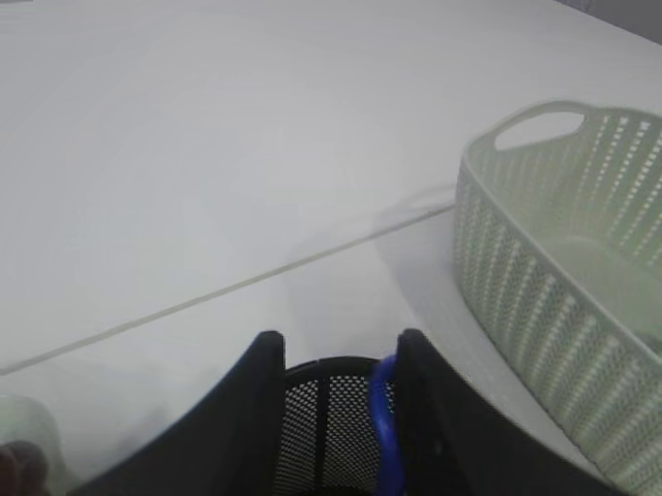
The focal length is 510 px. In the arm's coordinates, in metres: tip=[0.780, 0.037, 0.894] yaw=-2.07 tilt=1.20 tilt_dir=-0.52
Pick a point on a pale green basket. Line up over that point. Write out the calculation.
Pale green basket: at (560, 214)
Spot straight below the gripper: below the picture
Error right in the picture ≈ 0.162 m
Error up in the picture ≈ 0.201 m
Picture right, in the arm's axes = (cos(yaw), sin(yaw)) = (cos(-2.07), sin(-2.07)) = (-0.479, -0.878)
Picture up, in the arm's axes = (-sin(yaw), cos(yaw)) = (0.878, -0.479)
Move = error right * picture right + error up * picture up = 0.162 * (-0.479, -0.878) + 0.201 * (0.878, -0.479) = (0.099, -0.239) m
Goal = tip + move = (0.780, 0.037) + (0.099, -0.239) = (0.879, -0.202) m
Distance to move = sqrt(0.099^2 + (-0.239)^2) = 0.259 m
Lined up already (within 0.02 m)? 0.259 >= 0.02, so no
